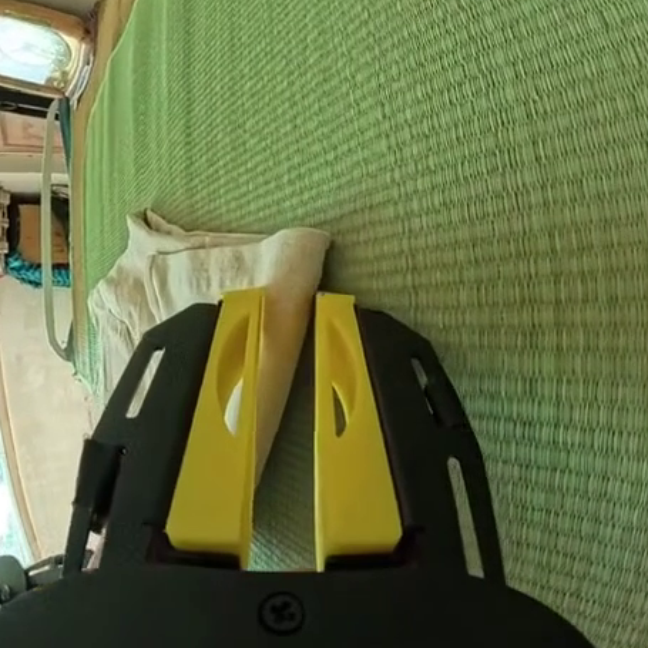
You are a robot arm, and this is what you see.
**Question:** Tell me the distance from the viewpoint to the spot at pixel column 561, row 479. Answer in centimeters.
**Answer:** 9.9 cm

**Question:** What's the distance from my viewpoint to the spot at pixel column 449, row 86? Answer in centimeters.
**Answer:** 12.1 cm

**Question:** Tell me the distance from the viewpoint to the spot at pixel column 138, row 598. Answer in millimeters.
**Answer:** 44 mm

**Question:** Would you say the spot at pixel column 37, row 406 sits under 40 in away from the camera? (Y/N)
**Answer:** N

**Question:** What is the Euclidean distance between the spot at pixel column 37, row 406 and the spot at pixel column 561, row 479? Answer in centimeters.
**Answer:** 316.7 cm

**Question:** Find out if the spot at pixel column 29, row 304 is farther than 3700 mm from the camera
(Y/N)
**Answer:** N

